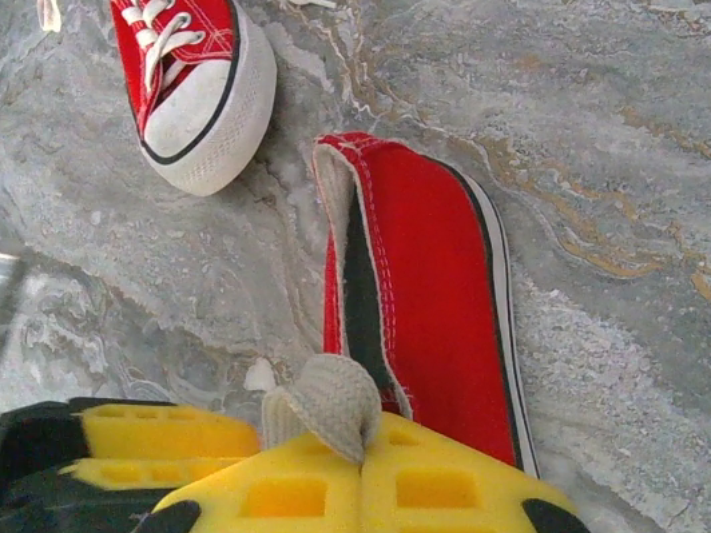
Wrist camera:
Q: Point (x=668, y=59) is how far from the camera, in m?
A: about 0.187 m
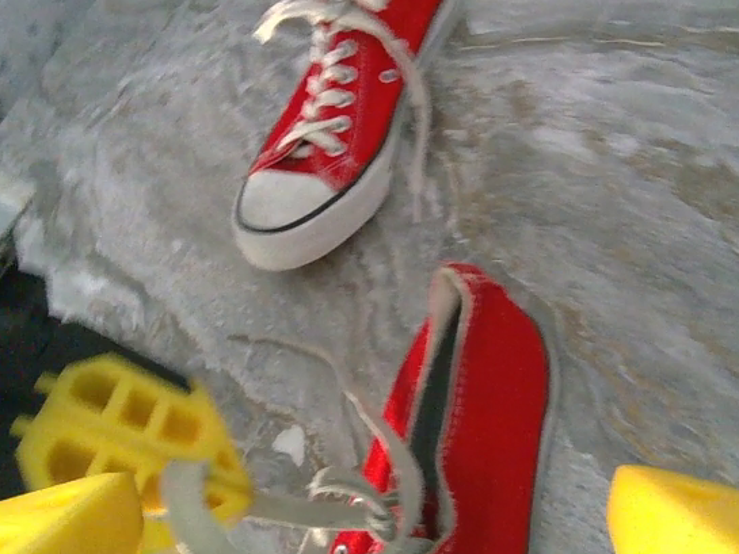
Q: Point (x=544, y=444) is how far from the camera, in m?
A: about 0.226 m
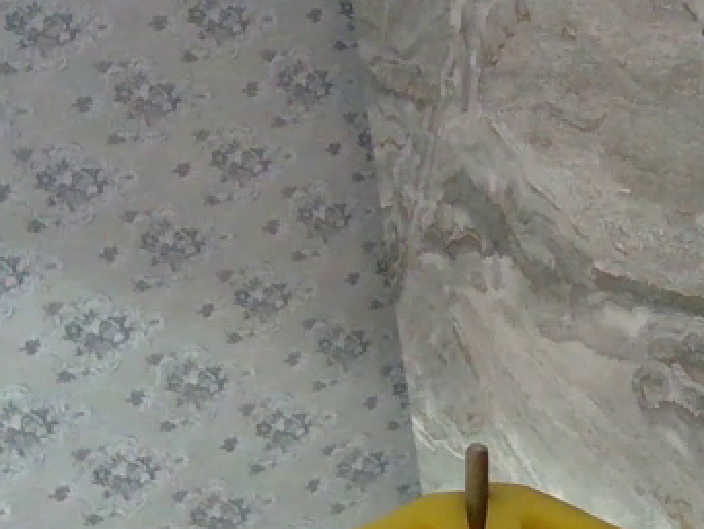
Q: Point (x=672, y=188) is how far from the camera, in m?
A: about 0.351 m
